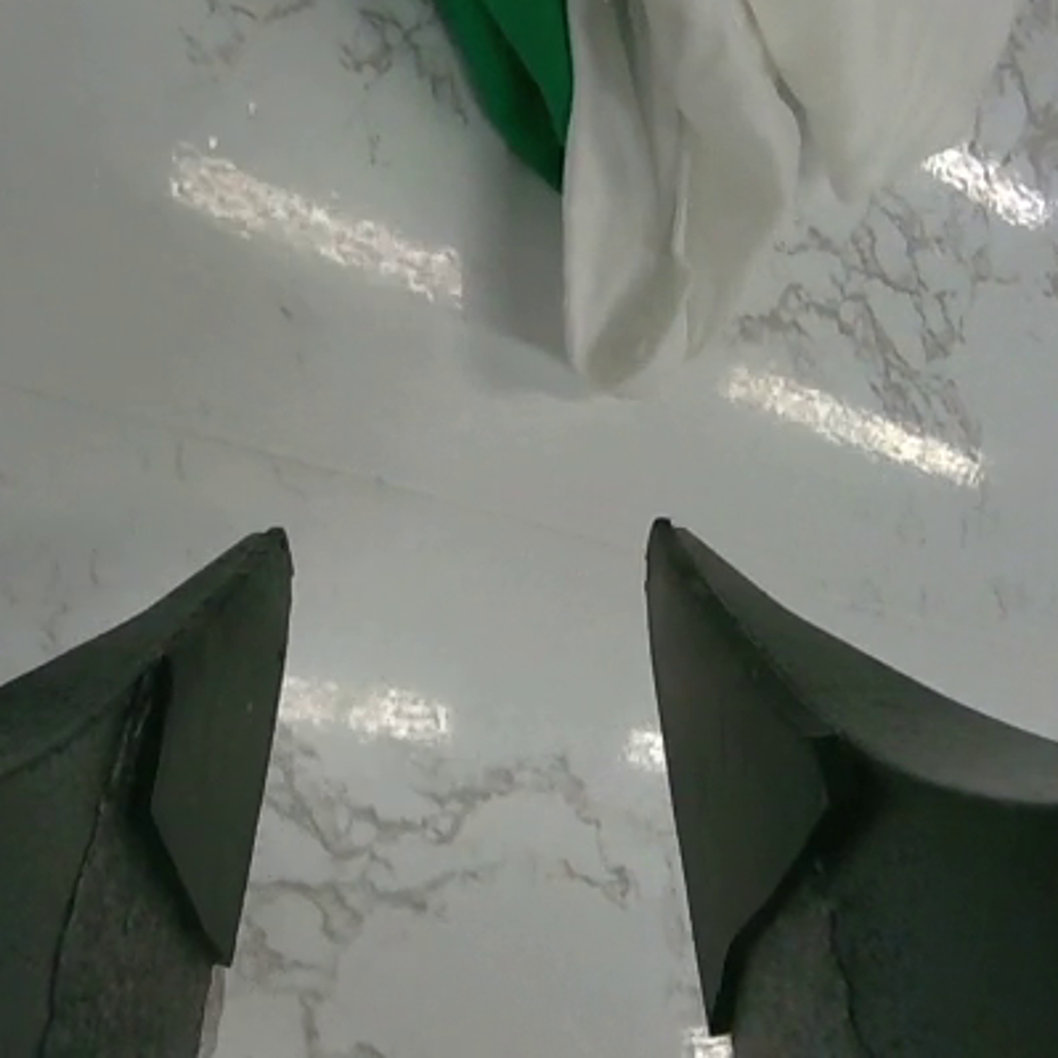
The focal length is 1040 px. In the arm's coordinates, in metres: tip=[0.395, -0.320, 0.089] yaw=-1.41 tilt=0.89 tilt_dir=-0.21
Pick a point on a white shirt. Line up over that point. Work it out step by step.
White shirt: pixel (804, 1)
Going straight down, the gripper lands at: (323, 494)
Gap right in the picture ≈ 0.082 m
Gap up in the picture ≈ 0.096 m
Picture right, in the arm's axes = (cos(yaw), sin(yaw)) = (cos(-1.41), sin(-1.41)) = (0.160, -0.987)
Picture up, in the arm's axes = (-sin(yaw), cos(yaw)) = (0.987, 0.160)
Move = gap right · picture right + gap up · picture up = 0.082 · (0.160, -0.987) + 0.096 · (0.987, 0.160) = (0.108, -0.066) m
Target = tip + move = (0.395, -0.320) + (0.108, -0.066) = (0.503, -0.386) m
Length of the move = √(0.108² + (-0.066)²) = 0.127 m
Lined up before moving (within 0.02 m)? 0.127 ≥ 0.02, so no
